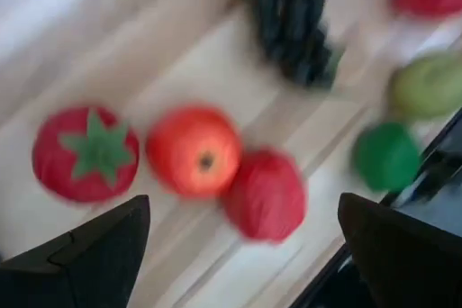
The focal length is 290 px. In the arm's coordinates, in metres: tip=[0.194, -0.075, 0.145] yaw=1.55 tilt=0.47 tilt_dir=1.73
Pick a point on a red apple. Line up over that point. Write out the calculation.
Red apple: pixel (194, 151)
Going straight down, the gripper lands at: (159, 145)
Gap right in the image: about 0.020 m
Gap up in the image: about -0.003 m
Image right, in the arm's axes = (cos(yaw), sin(yaw)) = (cos(1.55), sin(1.55)) = (0.021, 1.000)
Image up, in the arm's axes = (-sin(yaw), cos(yaw)) = (-1.000, 0.021)
Move = gap right * image right + gap up * image up = 0.020 * (0.021, 1.000) + (-0.003) * (-1.000, 0.021) = (0.003, 0.020) m
New position = tip + move = (0.194, -0.075) + (0.003, 0.020) = (0.197, -0.055) m
Length of the move = sqrt(0.003^2 + 0.020^2) = 0.02022 m
Lined up before the move (within 0.02 m)? 0.02022 >= 0.02, so no
